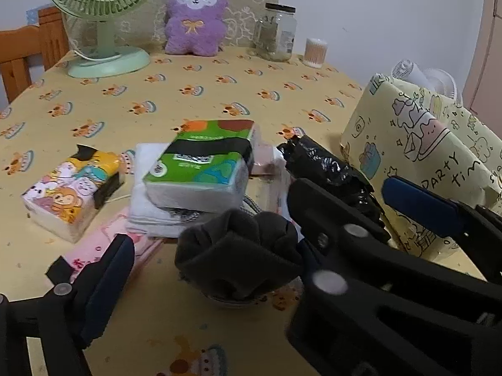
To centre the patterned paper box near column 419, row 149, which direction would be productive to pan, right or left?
Right.
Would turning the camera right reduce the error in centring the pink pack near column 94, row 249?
No.
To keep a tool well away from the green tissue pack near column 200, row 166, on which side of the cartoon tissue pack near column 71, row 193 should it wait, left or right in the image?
Left.
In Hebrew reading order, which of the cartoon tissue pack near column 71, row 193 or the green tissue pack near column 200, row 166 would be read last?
The cartoon tissue pack.
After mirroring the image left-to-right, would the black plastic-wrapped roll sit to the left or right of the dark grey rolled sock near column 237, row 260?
Left.
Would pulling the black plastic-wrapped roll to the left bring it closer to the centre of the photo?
Yes.
